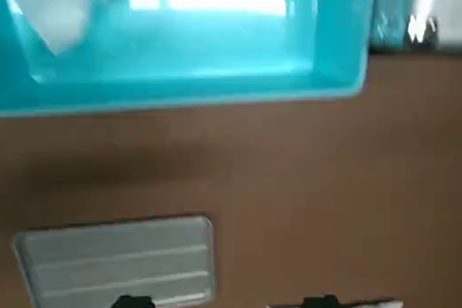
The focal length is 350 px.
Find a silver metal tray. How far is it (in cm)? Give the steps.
Location: (77, 270)
Endpoints: (25, 279), (213, 262)
Size in the image = sqrt((213 - 25)^2 + (279 - 262)^2) = 189 px
Real size ≈ 23.3 cm
Depth = focal length * real size / size in the image = 350 * 23.3 / 189 = 43.1 cm
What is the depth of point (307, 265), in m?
0.517
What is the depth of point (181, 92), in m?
0.328
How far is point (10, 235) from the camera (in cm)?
39.7
